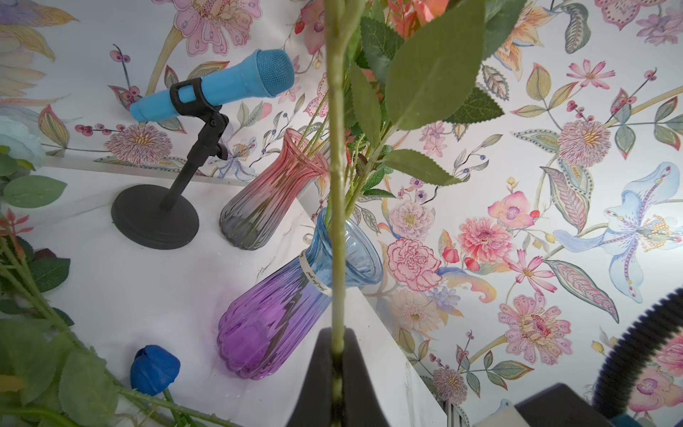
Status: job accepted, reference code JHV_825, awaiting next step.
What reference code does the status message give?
The reference code is JHV_825.
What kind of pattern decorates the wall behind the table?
Colorful flowers and leaves
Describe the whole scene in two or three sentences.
A gripper at the bottom of the view is holding a long stem over a white tabletop. On the table are two ribbed, tinted glass vases with greenery, a microphone on a black stand, and some artificial flowers and leaves. Behind them is a white wall covered in colorful floral designs.
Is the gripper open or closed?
Closed on a stem
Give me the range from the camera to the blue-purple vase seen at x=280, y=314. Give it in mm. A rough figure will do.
281
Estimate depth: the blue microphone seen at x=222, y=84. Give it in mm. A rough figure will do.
287
